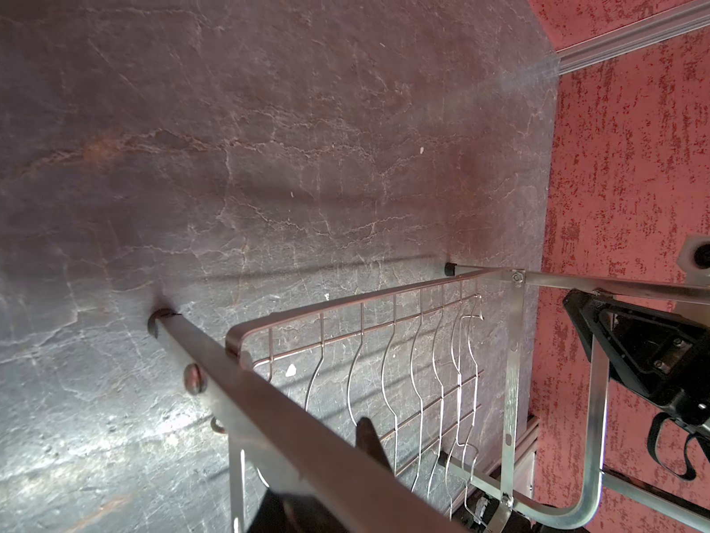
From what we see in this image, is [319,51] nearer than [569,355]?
Yes

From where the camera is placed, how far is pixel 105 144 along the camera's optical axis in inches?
5.29

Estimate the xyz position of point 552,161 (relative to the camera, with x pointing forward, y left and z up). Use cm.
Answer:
(70.1, -43.6, 21.9)

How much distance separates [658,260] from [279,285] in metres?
0.707

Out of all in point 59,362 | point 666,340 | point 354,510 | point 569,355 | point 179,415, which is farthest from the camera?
point 569,355

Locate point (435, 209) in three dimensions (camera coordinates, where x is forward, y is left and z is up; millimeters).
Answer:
(347, -89, 60)

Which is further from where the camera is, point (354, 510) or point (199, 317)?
point (199, 317)

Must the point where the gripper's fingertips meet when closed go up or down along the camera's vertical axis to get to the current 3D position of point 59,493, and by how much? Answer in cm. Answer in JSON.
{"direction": "down", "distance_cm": 5.1}

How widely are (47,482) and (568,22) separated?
2.848ft

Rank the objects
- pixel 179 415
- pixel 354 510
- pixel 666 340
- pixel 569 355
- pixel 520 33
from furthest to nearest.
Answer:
1. pixel 569 355
2. pixel 520 33
3. pixel 666 340
4. pixel 179 415
5. pixel 354 510

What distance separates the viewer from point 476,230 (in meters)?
0.424

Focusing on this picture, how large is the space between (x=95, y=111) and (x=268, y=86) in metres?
0.098

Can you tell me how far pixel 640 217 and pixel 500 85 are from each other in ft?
1.289

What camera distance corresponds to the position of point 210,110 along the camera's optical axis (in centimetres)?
16.7

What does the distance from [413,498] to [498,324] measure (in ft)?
1.628

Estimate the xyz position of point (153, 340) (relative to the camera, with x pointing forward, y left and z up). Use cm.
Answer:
(15.5, 11.0, -3.7)

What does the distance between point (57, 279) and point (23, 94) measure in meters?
0.074

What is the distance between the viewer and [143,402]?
0.505 ft

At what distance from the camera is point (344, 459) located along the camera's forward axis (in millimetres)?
72

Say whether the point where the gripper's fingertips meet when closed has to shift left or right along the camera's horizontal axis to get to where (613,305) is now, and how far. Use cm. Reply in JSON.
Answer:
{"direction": "right", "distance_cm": 21.9}

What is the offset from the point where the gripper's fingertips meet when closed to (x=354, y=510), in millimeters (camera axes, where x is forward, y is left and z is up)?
(-36, -7, 5)

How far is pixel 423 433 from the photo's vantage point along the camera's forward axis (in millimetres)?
362

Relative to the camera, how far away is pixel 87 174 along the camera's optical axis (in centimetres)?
13.0

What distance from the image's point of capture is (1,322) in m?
0.114

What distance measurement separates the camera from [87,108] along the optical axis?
12.9cm

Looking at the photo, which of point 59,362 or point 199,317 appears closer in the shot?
point 59,362

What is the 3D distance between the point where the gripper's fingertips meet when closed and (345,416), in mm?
187
